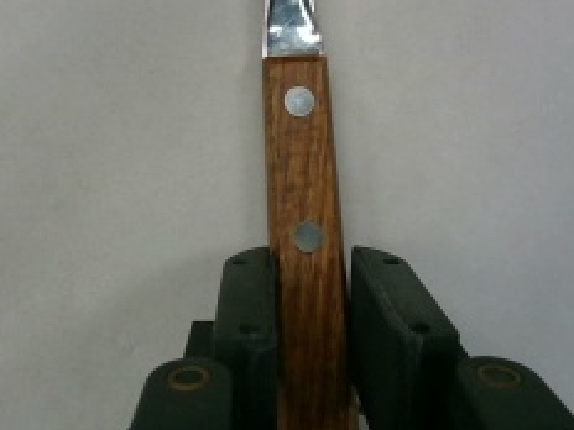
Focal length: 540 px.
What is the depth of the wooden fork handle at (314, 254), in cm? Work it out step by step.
Physical size ~ 1.1 cm
Endpoints: (275, 257), (342, 252)
Size in pixels = sqrt((342 - 275)**2 + (257 - 252)**2) = 67 px
Distance from the camera = focal length * physical size / size in pixels = 540 * 1.1 / 67 = 8.9 cm
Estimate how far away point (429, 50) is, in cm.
11.9
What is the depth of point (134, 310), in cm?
11.1
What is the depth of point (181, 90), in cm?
11.5
